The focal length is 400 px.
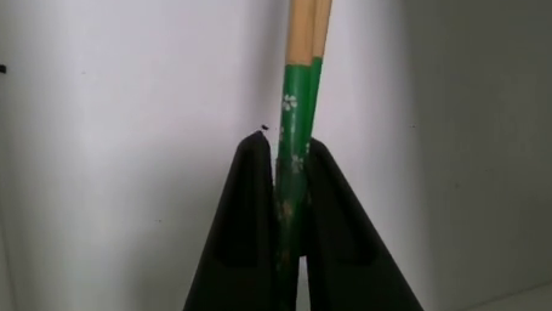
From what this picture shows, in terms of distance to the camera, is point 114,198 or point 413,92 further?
point 413,92

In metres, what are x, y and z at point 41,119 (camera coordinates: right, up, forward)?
(-0.095, 0.014, 0.154)

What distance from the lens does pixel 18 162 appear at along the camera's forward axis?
0.151m

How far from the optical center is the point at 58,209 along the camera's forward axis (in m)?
0.157

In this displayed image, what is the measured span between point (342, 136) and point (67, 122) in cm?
12.8

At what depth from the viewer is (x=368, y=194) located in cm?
20.7

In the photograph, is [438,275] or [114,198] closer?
[114,198]

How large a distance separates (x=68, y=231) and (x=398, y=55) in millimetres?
178

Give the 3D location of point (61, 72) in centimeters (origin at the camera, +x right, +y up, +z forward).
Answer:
(-8.8, 3.4, 15.6)

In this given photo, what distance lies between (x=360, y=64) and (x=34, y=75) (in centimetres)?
15.0

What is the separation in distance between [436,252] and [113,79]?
0.185 m

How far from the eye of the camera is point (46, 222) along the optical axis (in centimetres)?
15.6

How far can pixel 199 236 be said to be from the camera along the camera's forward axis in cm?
17.2

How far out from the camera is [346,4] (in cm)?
20.0

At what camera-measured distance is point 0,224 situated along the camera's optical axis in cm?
14.9

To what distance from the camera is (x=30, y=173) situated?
0.502 ft

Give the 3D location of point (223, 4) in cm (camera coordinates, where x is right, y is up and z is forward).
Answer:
(-2.3, 6.6, 17.2)

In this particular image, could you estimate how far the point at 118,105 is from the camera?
6.40 inches

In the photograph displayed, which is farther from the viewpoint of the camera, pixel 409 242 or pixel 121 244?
pixel 409 242

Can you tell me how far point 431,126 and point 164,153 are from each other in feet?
0.456

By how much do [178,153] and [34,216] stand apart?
0.207ft
